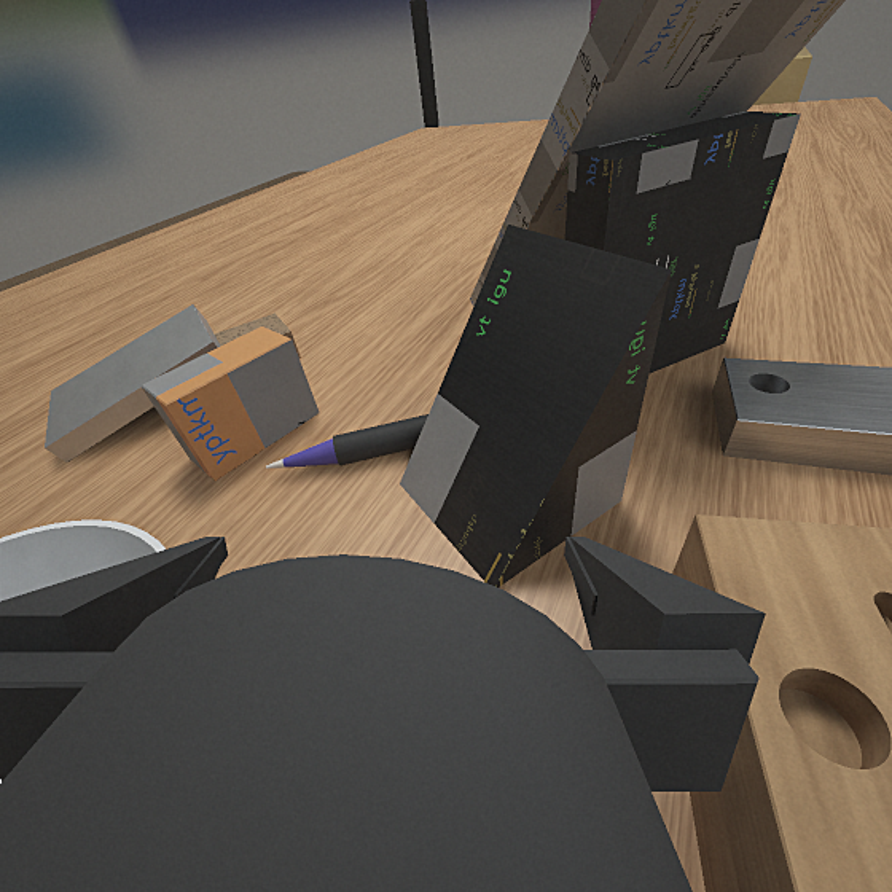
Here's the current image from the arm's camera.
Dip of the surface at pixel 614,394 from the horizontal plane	90°
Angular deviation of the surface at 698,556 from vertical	1°
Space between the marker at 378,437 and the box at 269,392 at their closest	0.026 m
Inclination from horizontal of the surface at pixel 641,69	50°
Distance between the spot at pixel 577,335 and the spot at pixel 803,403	0.136 m
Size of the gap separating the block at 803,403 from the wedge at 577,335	0.063 m
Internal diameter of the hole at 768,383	0.018 m
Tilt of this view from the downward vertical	49°
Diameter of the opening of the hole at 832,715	0.020 m
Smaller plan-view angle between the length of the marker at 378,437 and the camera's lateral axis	13°
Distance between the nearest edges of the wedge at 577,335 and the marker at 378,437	0.004 m
